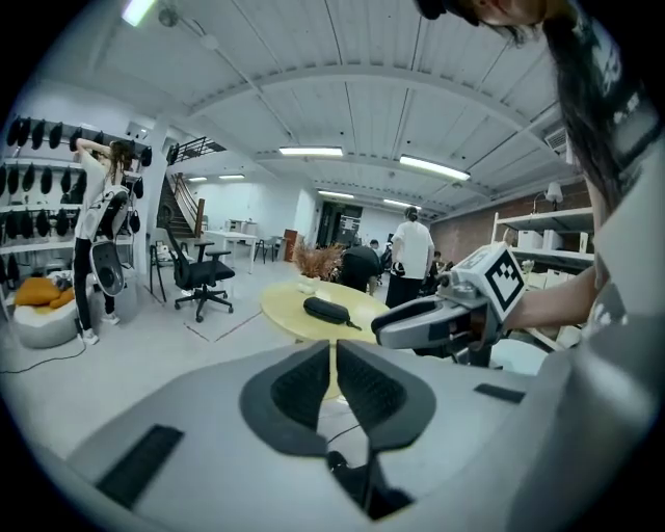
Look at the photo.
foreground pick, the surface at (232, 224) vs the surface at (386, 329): The surface at (386, 329)
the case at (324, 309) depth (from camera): 0.50 m
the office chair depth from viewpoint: 1.22 m
